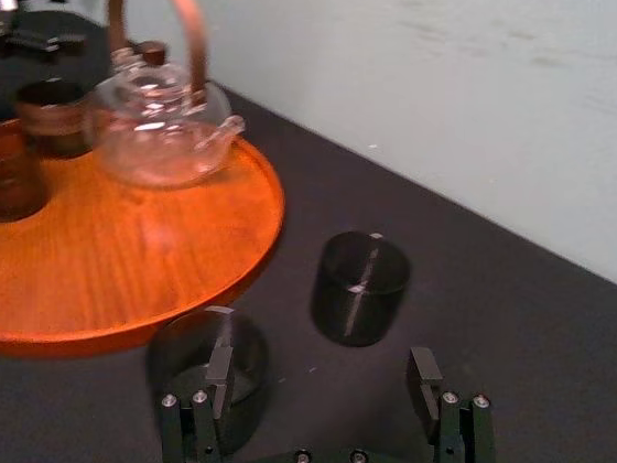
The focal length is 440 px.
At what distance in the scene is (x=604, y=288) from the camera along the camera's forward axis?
0.401m

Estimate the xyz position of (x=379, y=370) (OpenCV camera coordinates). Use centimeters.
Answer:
(5.0, 9.8, 30.3)

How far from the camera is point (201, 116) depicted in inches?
15.70

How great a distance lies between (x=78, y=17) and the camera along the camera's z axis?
809 mm

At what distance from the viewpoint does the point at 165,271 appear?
1.128ft

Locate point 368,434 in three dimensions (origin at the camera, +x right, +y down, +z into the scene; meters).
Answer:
(0.037, 0.125, 0.266)

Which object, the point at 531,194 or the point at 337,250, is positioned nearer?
the point at 337,250

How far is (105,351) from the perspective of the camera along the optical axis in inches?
11.06

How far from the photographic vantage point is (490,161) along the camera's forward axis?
0.454 meters

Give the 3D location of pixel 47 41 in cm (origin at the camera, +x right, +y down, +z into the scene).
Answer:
(-23.4, -17.0, 38.4)

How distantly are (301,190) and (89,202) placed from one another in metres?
0.205

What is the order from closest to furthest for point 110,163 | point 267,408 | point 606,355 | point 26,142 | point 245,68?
1. point 267,408
2. point 606,355
3. point 26,142
4. point 110,163
5. point 245,68

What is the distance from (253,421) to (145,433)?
6.3 centimetres

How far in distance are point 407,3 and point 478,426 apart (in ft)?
1.382

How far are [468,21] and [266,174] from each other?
0.248m

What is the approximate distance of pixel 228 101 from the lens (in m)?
0.611

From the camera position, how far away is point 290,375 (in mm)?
292

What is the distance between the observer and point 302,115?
23.12 inches

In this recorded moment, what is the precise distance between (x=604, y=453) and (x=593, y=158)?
250 millimetres

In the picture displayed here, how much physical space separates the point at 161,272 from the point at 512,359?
0.912 ft

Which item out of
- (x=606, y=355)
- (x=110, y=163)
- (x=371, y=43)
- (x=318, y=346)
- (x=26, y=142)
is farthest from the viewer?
(x=371, y=43)

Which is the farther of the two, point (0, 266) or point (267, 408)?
point (0, 266)
